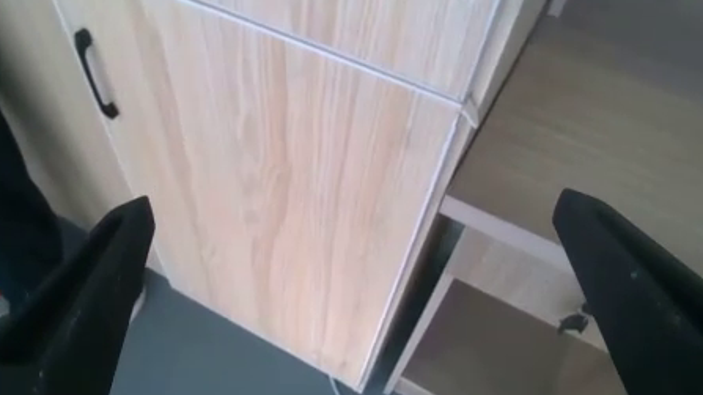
Of the two, the spot at (494,147) and the spot at (301,258), which is closest to the camera?
(1) the spot at (494,147)
(2) the spot at (301,258)
(1) the spot at (494,147)
I want to know how far the spot at (494,147) is from the spot at (250,181).
(1) 1033 mm
(2) 414 mm
(3) 263 mm
(4) 654 mm
(3) 263 mm
Depth estimate for the spot at (250,181), please.
(1) 1900 mm
(2) 1053 mm
(3) 583 mm
(3) 583 mm
I'm trying to figure out if the spot at (379,10) or the spot at (472,128) is closer to the camera. Which?
(1) the spot at (379,10)
(2) the spot at (472,128)
(1) the spot at (379,10)
What's the range from the camera to the spot at (13,241)?
(1) 481 mm
(2) 727 mm
(3) 319 mm
(4) 1098 mm
(2) 727 mm
I want to know how far the spot at (513,233) is from the camera.
(1) 456 mm
(2) 220 mm
(3) 106 mm
(4) 51 mm
(1) 456 mm
The spot at (379,10) from the spot at (513,233), distance?
(1) 223 mm
(2) 117 mm
(1) 223 mm
